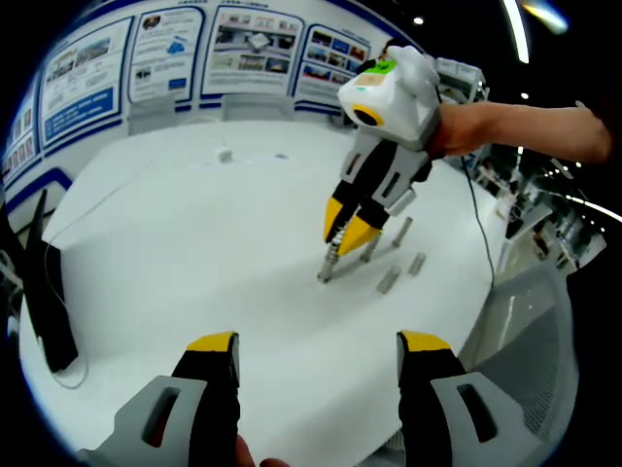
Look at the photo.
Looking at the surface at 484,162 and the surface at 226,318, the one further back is the surface at 484,162.
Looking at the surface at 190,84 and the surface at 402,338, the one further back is the surface at 190,84.
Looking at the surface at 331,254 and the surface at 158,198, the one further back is the surface at 158,198.
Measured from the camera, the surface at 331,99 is 219 centimetres away.
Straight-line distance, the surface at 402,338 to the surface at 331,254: 14 centimetres.
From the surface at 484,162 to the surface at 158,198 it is 616 centimetres.
